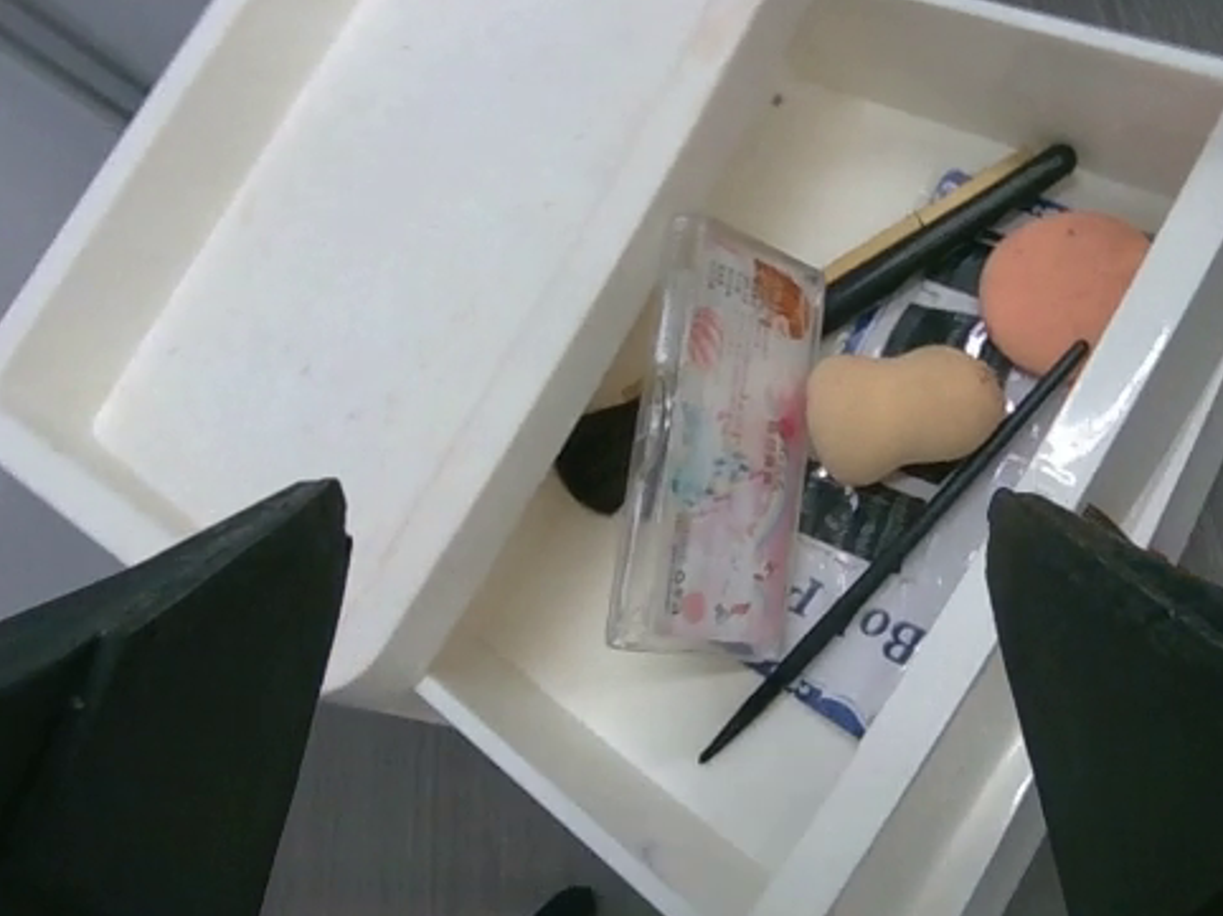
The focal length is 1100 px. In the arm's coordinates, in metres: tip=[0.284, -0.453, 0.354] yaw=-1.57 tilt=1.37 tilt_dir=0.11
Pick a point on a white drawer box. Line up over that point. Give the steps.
White drawer box: pixel (536, 46)
Spot straight below the gripper: (924, 666)
Offset right in the picture ≈ -0.097 m
Offset up in the picture ≈ 0.200 m
Picture right, in the arm's axes = (cos(yaw), sin(yaw)) = (cos(-1.57), sin(-1.57)) = (0.001, -1.000)
Picture up, in the arm's axes = (-sin(yaw), cos(yaw)) = (1.000, 0.001)
Move = offset right * picture right + offset up * picture up = -0.097 * (0.001, -1.000) + 0.200 * (1.000, 0.001) = (0.200, 0.097) m
New position = tip + move = (0.284, -0.453) + (0.200, 0.097) = (0.484, -0.356) m
Length of the move = sqrt(0.200^2 + 0.097^2) = 0.222 m
Lined up before moving (within 0.02 m)? 0.222 >= 0.02, so no
